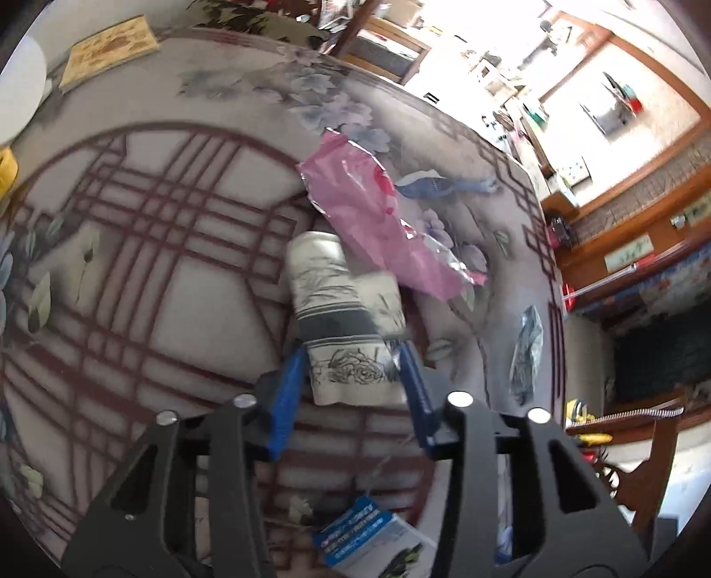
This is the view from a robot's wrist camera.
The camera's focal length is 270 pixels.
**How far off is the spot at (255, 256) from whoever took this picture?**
0.16 m

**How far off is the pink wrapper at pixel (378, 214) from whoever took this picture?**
0.17 m

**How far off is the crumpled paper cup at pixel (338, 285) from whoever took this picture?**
0.13 m

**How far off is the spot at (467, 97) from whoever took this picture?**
2.56 m

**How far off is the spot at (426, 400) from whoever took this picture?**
0.08 m

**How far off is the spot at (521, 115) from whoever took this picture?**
2.37 m

